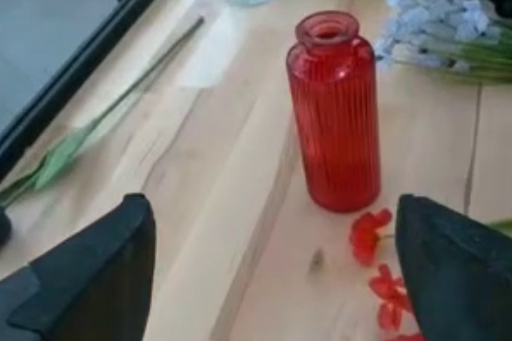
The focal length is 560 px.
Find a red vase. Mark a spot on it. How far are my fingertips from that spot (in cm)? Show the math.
Where the fingertips would meet: at (279, 218), depth ≈ 11.0 cm
Red vase: at (335, 112), depth ≈ 31.5 cm
Forward = object depth − fingertip depth = 31.5 − 11.0 = 20.5 cm
Right of the fingertips ≈ 5.1 cm
Down from the fingertips ≈ -2.3 cm
Total distance = √(forward² + right² + down²) = √(20.5² + 5.1² + (-2.3)²) = 21.2 cm
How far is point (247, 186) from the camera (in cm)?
40.8
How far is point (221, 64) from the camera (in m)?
0.53
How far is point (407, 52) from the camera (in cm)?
48.3
